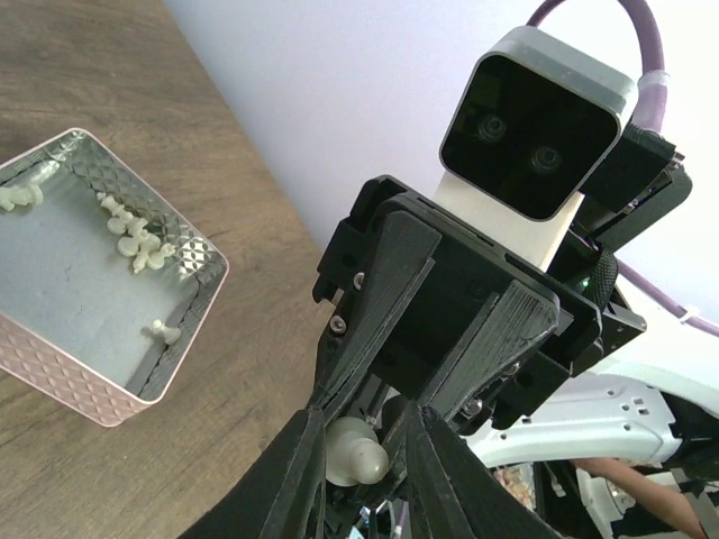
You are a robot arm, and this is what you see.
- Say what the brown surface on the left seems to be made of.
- Wood or wood-look laminate
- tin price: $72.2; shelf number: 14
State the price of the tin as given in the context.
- The tin's price is $72.2.
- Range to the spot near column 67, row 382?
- Its depth is about 279 millimeters.
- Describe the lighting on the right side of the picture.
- Very bright, overexposed in places
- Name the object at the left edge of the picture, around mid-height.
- An open metallic tin or tray
